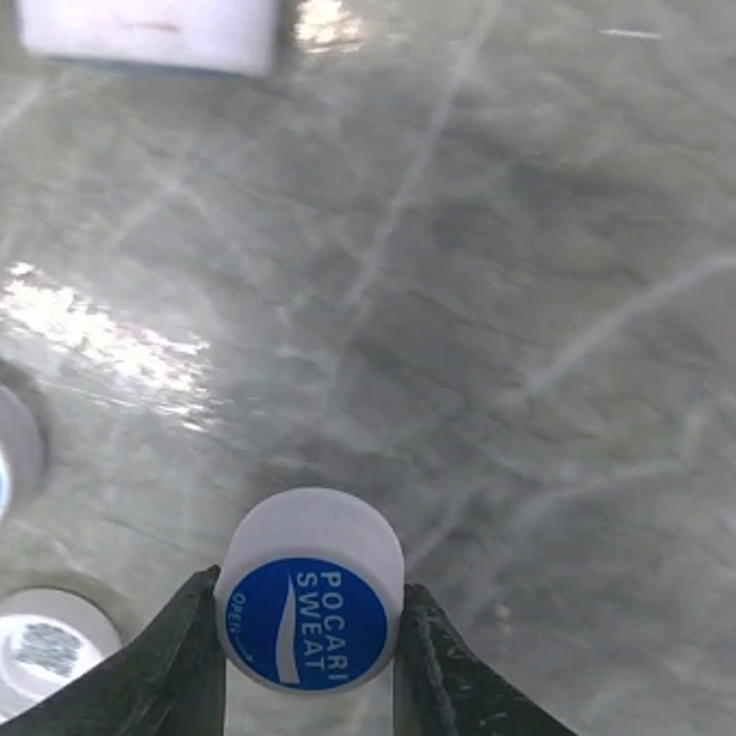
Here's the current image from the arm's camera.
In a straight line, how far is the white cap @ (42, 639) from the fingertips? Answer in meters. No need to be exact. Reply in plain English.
About 0.06 meters from the white cap @ (42, 639).

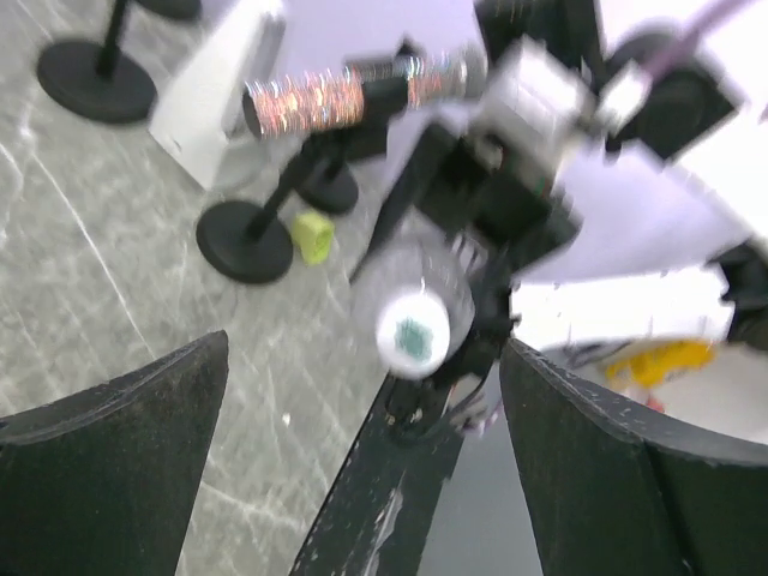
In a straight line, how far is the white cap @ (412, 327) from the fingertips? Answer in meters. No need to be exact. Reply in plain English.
About 0.03 meters from the white cap @ (412, 327).

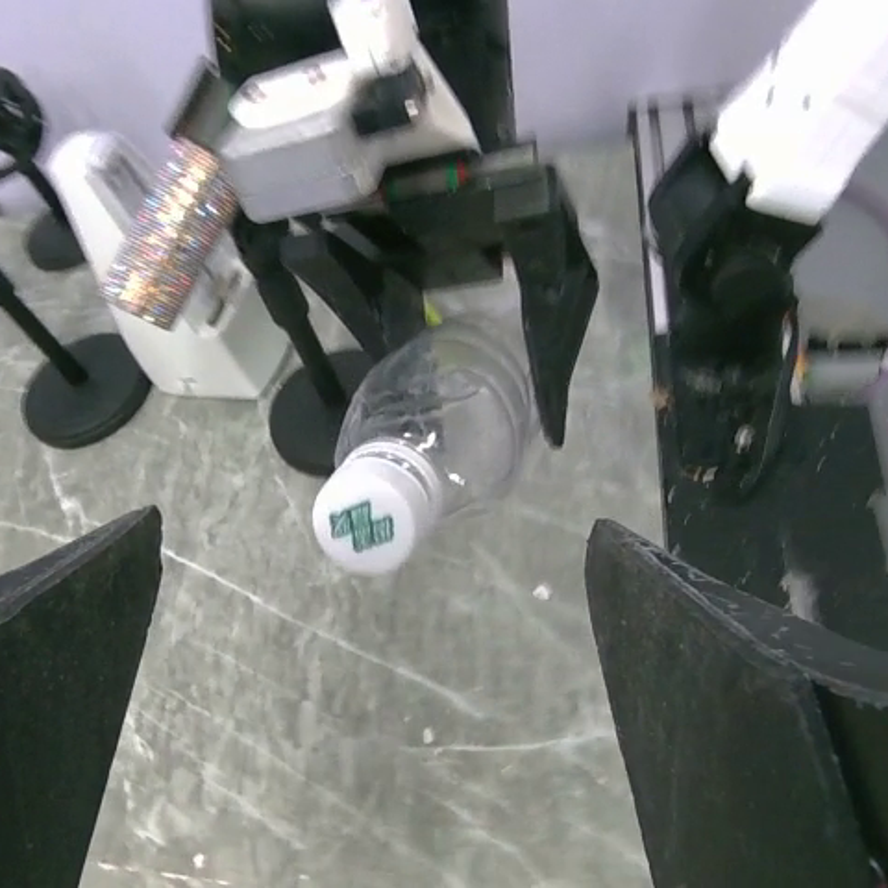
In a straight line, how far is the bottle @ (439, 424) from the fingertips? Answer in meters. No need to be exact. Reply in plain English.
About 0.07 meters from the bottle @ (439, 424).

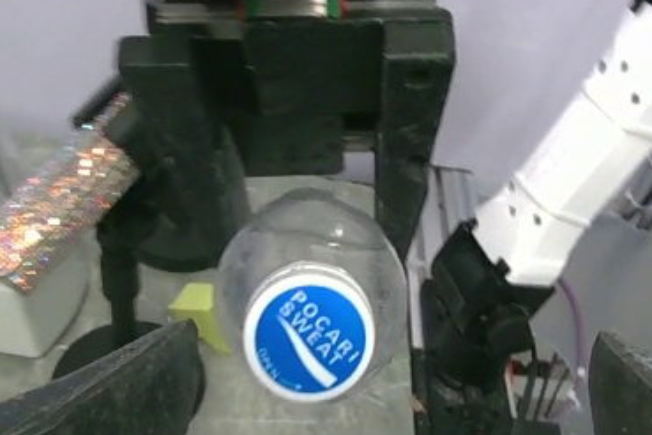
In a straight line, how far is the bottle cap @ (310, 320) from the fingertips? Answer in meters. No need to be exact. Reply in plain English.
About 0.02 meters from the bottle cap @ (310, 320).

